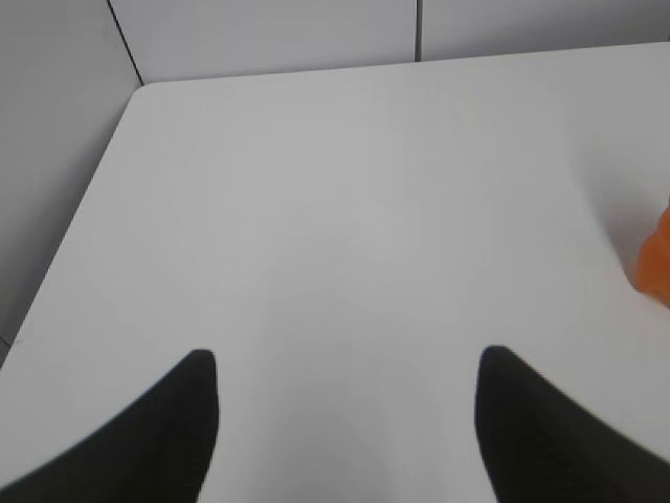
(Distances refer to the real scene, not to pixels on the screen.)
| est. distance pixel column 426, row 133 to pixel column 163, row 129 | 326 millimetres. |
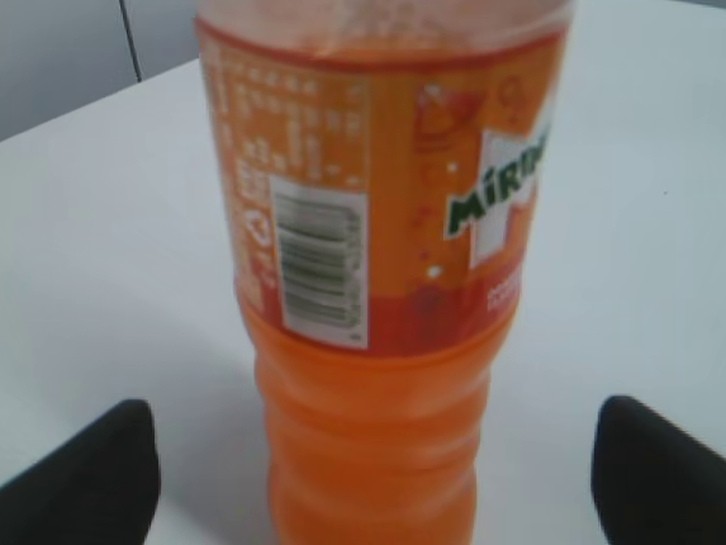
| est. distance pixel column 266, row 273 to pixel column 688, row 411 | 183 millimetres. |
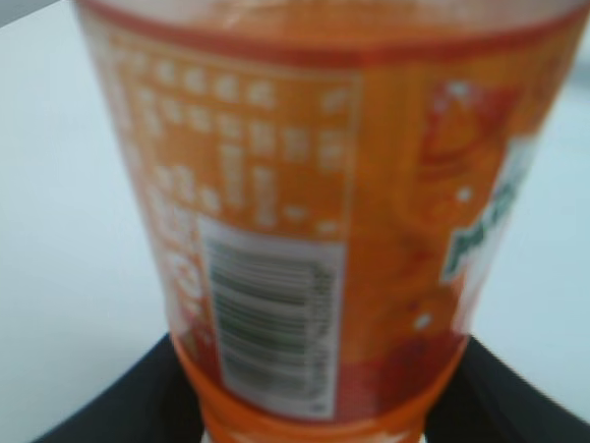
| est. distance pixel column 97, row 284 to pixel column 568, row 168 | 256 millimetres. |
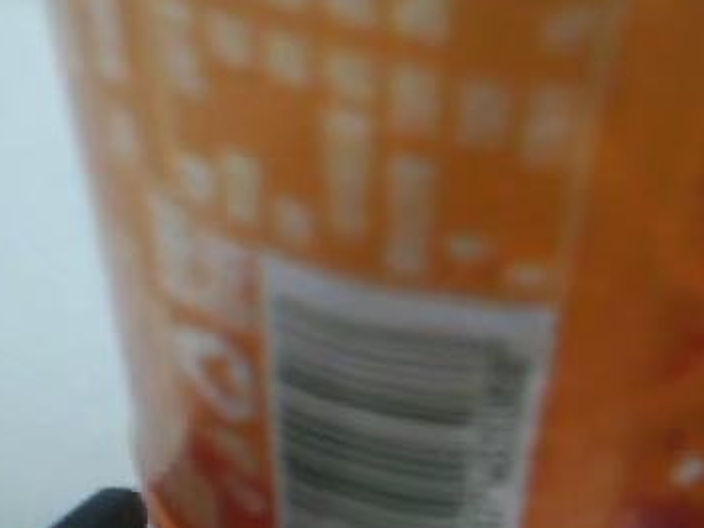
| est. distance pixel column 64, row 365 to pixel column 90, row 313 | 18 millimetres. |
